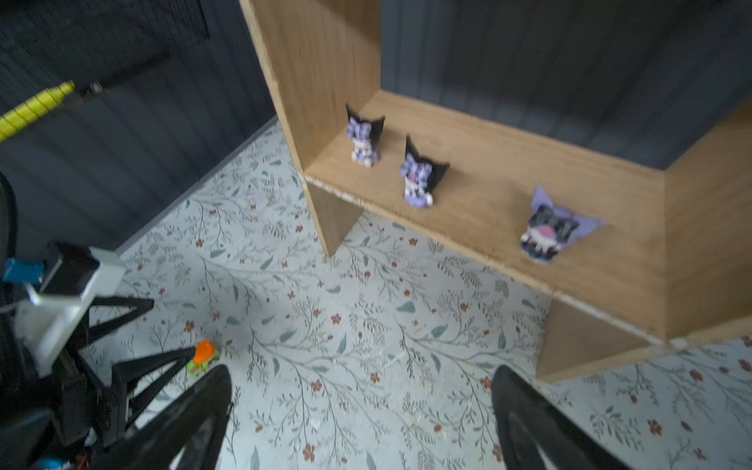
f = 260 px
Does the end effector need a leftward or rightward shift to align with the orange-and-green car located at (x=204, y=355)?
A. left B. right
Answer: A
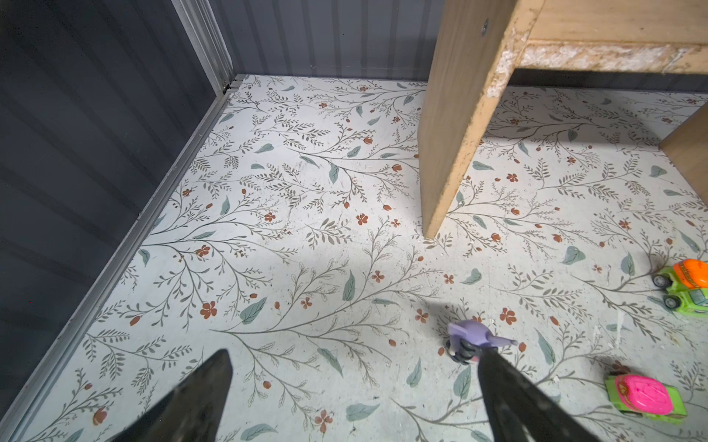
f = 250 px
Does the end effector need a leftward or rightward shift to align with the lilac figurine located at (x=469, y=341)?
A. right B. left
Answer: A
